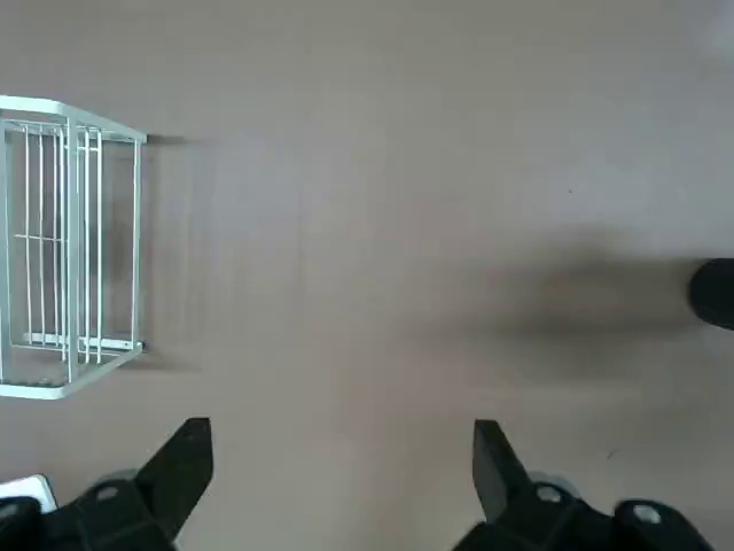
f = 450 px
Judging from the image, how far is point (541, 119) from point (599, 125) (inches)? Answer: 3.1 inches.
How far would I have to move to get from point (133, 168) to point (267, 103) in a straight line (inches)? Answer: 8.3 inches.
the depth at point (420, 335) (inches)? Answer: 25.4 inches.
